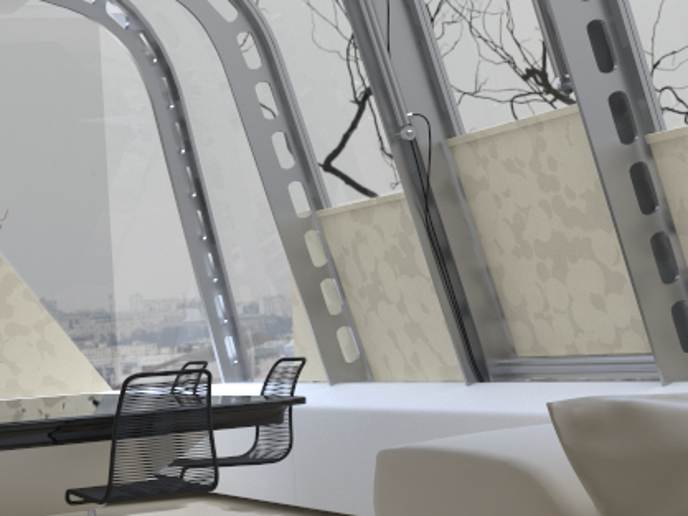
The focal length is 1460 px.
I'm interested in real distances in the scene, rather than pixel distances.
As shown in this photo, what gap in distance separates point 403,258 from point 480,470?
6026 millimetres

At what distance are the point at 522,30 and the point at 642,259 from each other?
4.11 feet

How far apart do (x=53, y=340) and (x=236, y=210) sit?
1543 mm

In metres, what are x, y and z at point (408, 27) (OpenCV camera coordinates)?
(0.31, -1.11, 7.07)

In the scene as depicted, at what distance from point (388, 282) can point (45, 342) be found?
300 centimetres

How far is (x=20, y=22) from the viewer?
31.0 feet

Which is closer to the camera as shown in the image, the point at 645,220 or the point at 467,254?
the point at 645,220

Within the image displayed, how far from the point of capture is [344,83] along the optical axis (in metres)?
7.92

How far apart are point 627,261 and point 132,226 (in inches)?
197

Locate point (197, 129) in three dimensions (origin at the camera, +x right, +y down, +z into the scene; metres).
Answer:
(-0.95, -0.84, 9.81)

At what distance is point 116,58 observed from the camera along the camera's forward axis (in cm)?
975

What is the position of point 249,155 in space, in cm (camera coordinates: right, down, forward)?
(-57, -63, 924)

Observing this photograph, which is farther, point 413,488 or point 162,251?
point 162,251

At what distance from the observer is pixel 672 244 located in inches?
230

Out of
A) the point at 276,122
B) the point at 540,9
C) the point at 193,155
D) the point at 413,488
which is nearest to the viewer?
the point at 413,488

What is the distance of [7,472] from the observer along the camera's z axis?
239 inches

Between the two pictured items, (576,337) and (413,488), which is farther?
(576,337)

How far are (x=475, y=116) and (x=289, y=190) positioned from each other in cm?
222

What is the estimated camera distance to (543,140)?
21.0ft

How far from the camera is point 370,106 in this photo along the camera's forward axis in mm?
7759

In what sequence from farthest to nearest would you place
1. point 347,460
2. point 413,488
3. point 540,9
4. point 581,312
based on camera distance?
1. point 347,460
2. point 581,312
3. point 540,9
4. point 413,488

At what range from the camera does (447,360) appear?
25.5 feet

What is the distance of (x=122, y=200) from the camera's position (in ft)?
32.8
